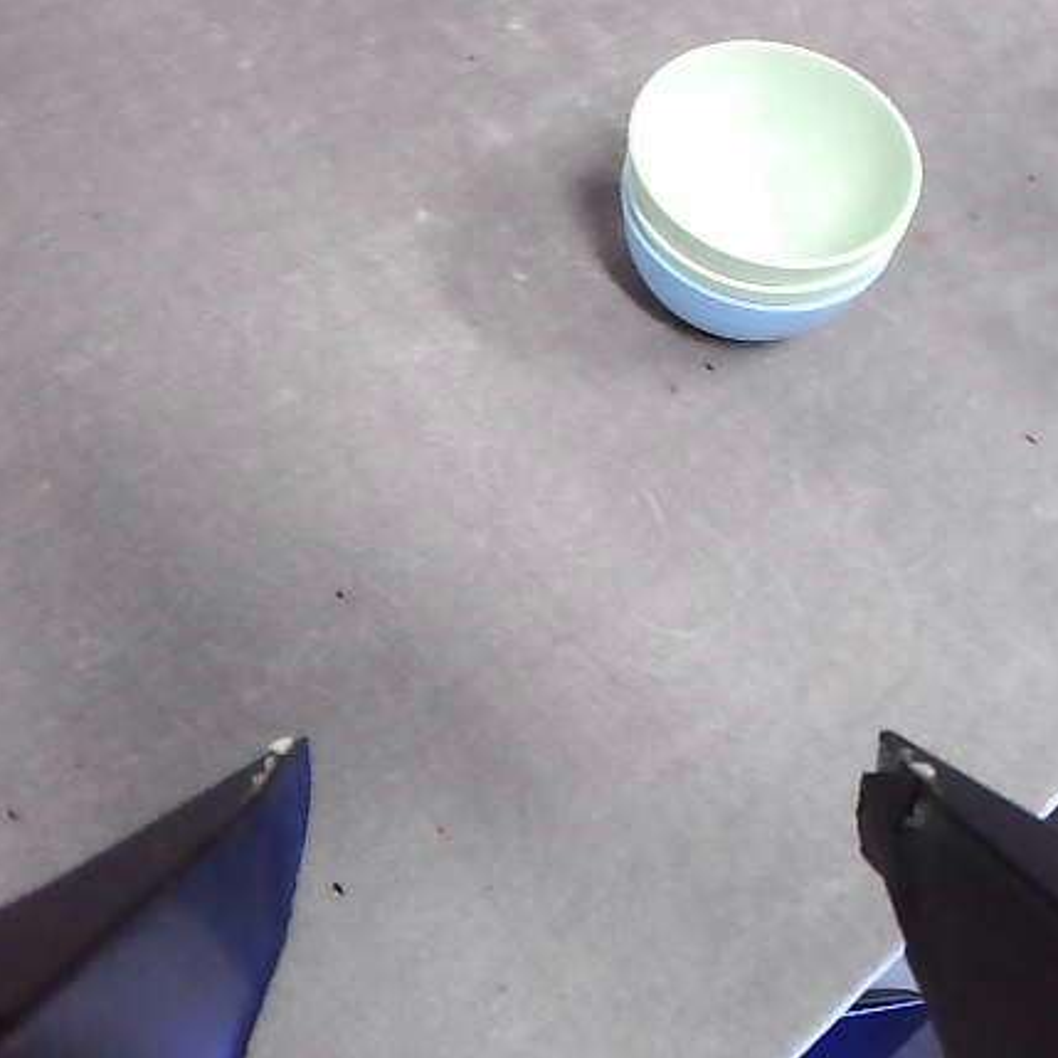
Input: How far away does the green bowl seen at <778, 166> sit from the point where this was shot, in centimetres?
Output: 59.5 cm
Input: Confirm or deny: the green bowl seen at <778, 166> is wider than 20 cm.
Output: no
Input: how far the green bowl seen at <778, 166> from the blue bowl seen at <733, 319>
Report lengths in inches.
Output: 4.2 in
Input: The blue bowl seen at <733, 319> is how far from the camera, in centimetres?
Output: 54.6 cm
